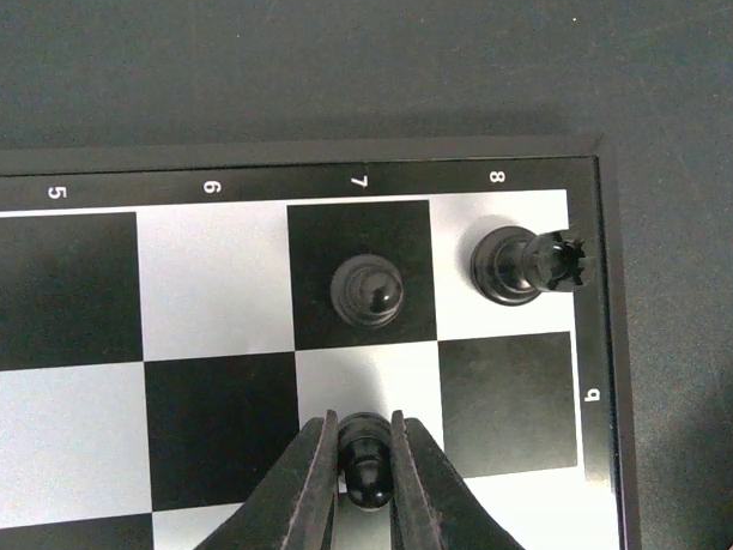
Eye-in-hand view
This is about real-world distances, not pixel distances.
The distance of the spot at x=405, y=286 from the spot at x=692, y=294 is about 0.086 meters.
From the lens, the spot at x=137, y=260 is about 0.098 meters away.
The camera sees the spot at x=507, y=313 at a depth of 0.107 meters.
